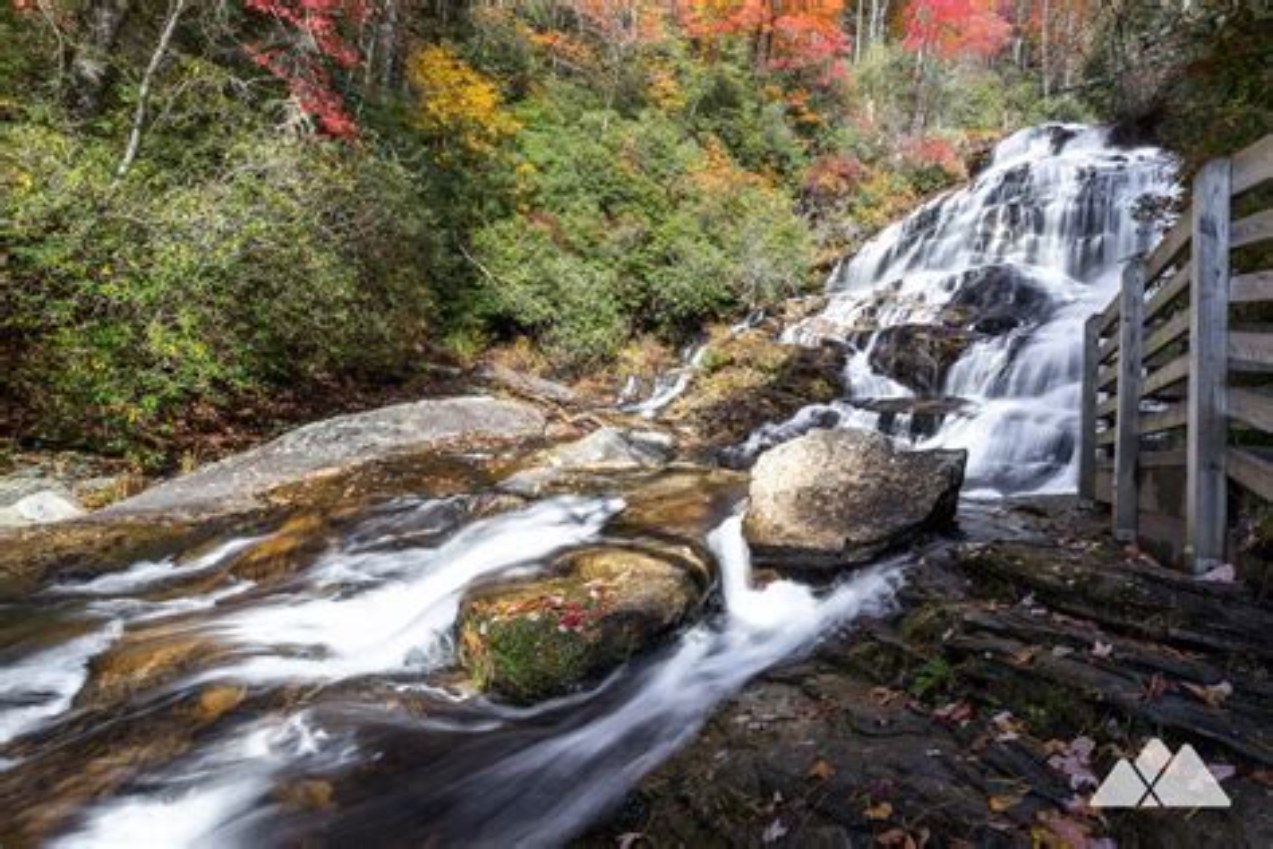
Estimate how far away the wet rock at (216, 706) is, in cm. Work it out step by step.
Edges: (193, 717), (242, 685)
True size ≈ 32.5 cm
Size in pixels = √((242 − 193)² + (717 − 685)²) = 59 px
Focal length ≈ 770 px
Depth = focal length × true size ÷ size in pixels = 770 × 32.5 ÷ 59 = 424.2 cm
